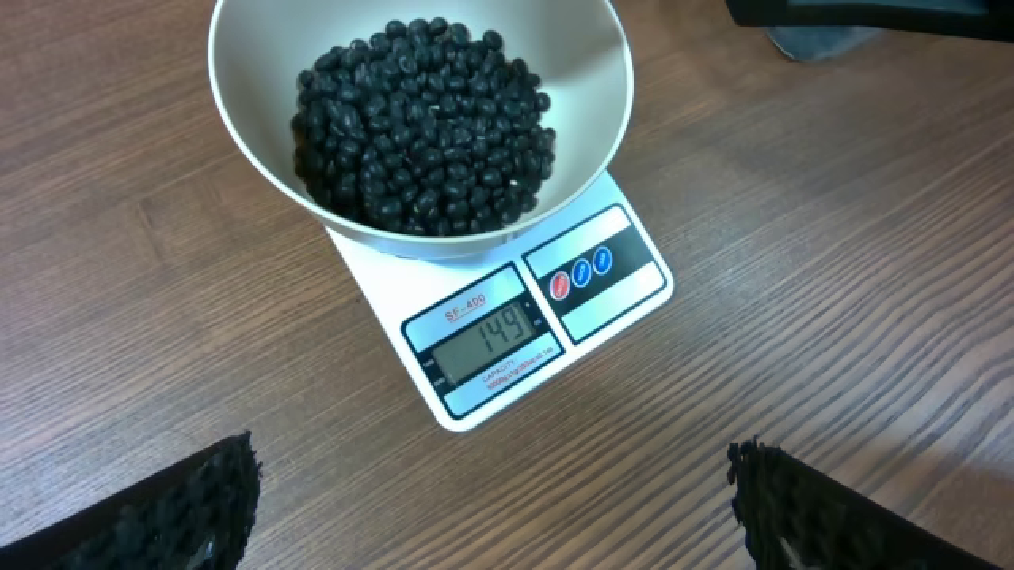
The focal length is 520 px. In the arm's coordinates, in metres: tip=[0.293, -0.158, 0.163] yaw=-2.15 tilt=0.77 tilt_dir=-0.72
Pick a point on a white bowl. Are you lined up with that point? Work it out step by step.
White bowl: pixel (273, 34)
Spot straight below the gripper: (460, 454)
Gap right in the picture ≈ -0.094 m
Gap up in the picture ≈ 0.179 m
Picture right, in the arm's axes = (cos(yaw), sin(yaw)) = (cos(-2.15), sin(-2.15)) = (-0.547, -0.837)
Picture up, in the arm's axes = (-sin(yaw), cos(yaw)) = (0.837, -0.547)
Move = gap right × picture right + gap up × picture up = -0.094 × (-0.547, -0.837) + 0.179 × (0.837, -0.547) = (0.201, -0.019) m
Target = tip + move = (0.293, -0.158) + (0.201, -0.019) = (0.494, -0.177) m
Length of the move = √(0.201² + (-0.019)²) = 0.202 m
Lined up (within 0.02 m)? 0.202 ≥ 0.02, so no
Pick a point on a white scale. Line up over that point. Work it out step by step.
White scale: pixel (495, 315)
Spot straight below the gripper: (460, 454)
Gap right in the picture ≈ 0.015 m
Gap up in the picture ≈ 0.068 m
Picture right, in the arm's axes = (cos(yaw), sin(yaw)) = (cos(-2.15), sin(-2.15)) = (-0.547, -0.837)
Picture up, in the arm's axes = (-sin(yaw), cos(yaw)) = (0.837, -0.547)
Move = gap right × picture right + gap up × picture up = 0.015 × (-0.547, -0.837) + 0.068 × (0.837, -0.547) = (0.049, -0.050) m
Target = tip + move = (0.293, -0.158) + (0.049, -0.050) = (0.342, -0.208) m
Length of the move = √(0.049² + (-0.050)²) = 0.070 m
Lined up before moving (within 0.02 m)? 0.070 ≥ 0.02, so no
